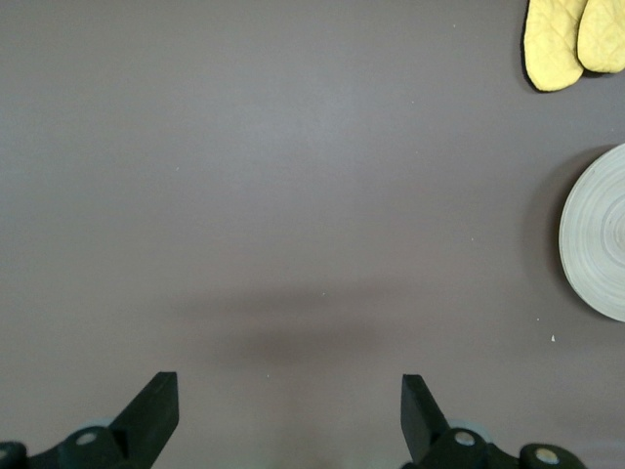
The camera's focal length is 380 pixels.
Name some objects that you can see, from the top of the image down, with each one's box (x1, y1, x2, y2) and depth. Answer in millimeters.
yellow oven mitt: [523, 0, 587, 91]; 557 mm
white round plate: [560, 145, 625, 321]; 589 mm

